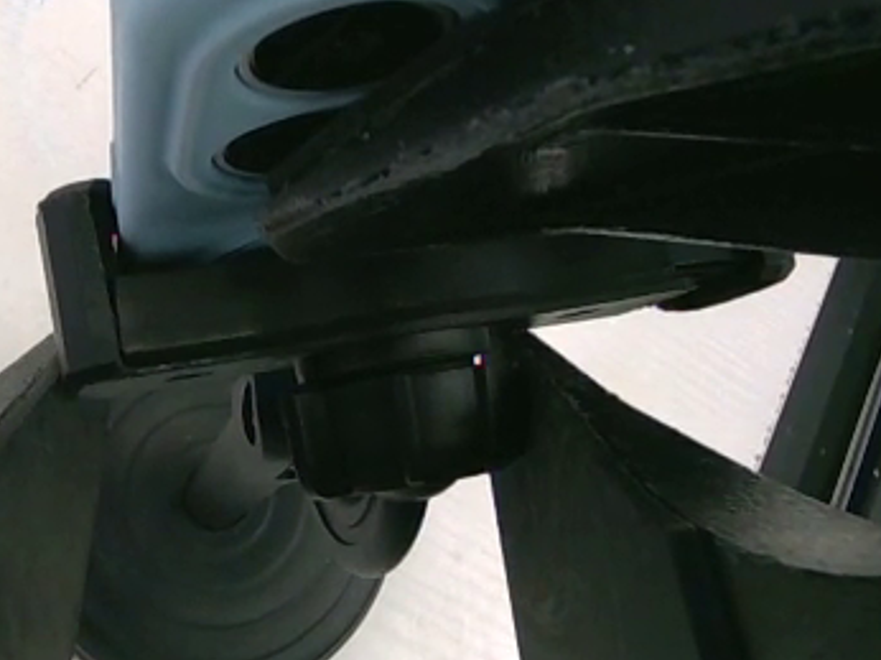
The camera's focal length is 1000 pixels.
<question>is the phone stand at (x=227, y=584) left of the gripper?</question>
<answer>Yep.</answer>
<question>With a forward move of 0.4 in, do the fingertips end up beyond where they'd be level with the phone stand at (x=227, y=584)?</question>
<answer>Nope.</answer>
